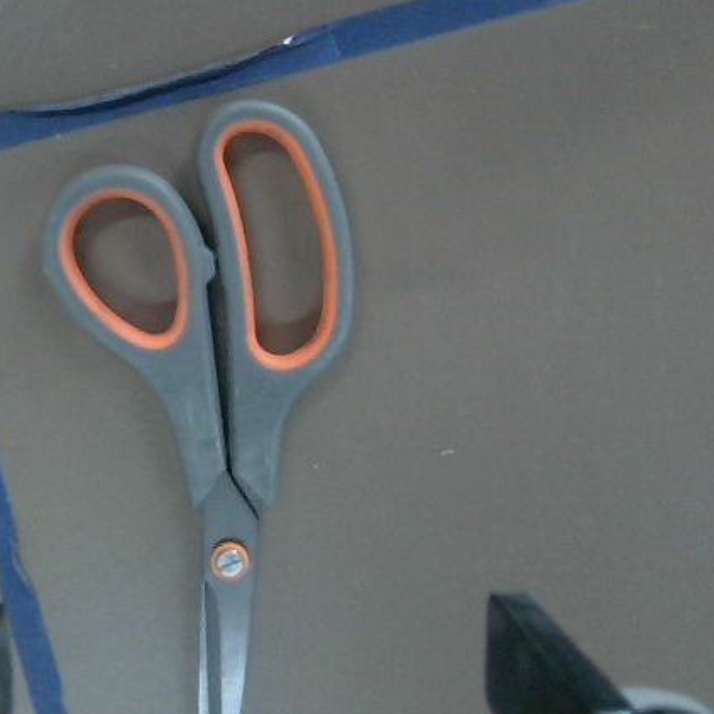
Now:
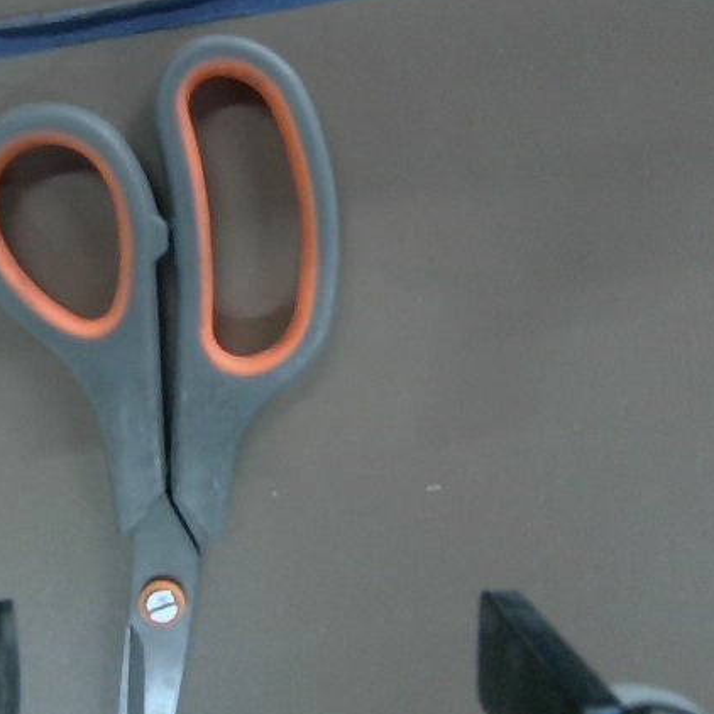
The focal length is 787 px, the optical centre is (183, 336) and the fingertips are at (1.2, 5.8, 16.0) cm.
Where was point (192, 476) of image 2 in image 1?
[247, 455]
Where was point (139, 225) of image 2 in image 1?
[191, 256]
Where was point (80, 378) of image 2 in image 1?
[152, 381]
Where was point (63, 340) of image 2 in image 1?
[136, 352]
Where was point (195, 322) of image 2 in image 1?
[241, 329]
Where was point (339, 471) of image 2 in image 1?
[367, 443]
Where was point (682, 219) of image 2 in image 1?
[638, 214]
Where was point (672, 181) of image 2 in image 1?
[626, 184]
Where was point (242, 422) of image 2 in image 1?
[285, 407]
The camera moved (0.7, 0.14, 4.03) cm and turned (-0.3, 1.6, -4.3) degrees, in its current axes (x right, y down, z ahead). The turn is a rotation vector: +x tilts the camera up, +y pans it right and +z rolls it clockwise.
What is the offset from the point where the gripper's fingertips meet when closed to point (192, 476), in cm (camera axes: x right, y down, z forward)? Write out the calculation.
In image 1: (247, 455)
Lens distortion: small
Without the rotation = (247, 455) rotated by (0.3, -1.6, 4.3) degrees = (216, 454)
Shift in x = 216 - 192 = 24 px
Pixels from centre = 216 - 183 = 33 px
Depth = (focal length * move right - pixels from centre * move ahead) / shift = (787 * 0.7 - 33 * 4.03) / 24 = (550.9 - 132.99) / 24 = 417.91 / 24 = 17.4 cm
Right of the camera = (x - centre x) * depth / focal length = (192 - 183) * 17.4 / 787 = 0.2 cm
Down from the camera = (y - centre y) * depth / focal length = (476 - 336) * 17.4 / 787 = 3.1 cm
From the fingertips = (right, down, depth) - fingertips = (0.2, 3.1, 17.4) - (1.2, 5.8, 16.0) = (-1.0, -2.7, 1.4) cm
Between the fingers? no
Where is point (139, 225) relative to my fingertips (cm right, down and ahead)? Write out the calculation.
In image 1: (191, 256)
Lens distortion: small
Without the rotation = (191, 256) rotated by (0.3, -1.6, 4.3) degrees = (175, 252)
Shift in x = 175 - 139 = 36 px
Pixels from centre = 175 - 183 = -8 px
Depth = (focal length * move right - pixels from centre * move ahead) / shift = (787 * 0.7 - (-8) * 4.03) / 36 = (550.9 - (-32.24)) / 36 = 583.14 / 36 = 16.2 cm
Right of the camera = (x - centre x) * depth / focal length = (139 - 183) * 16.2 / 787 = -0.9 cm
Down from the camera = (y - centre y) * depth / focal length = (225 - 336) * 16.2 / 787 = -2.3 cm
From the fingertips = (right, down, depth) - fingertips = (-0.9, -2.3, 16.2) - (1.2, 5.8, 16.0) = (-2.1, -8.1, 0.2) cm
Between the fingers? no
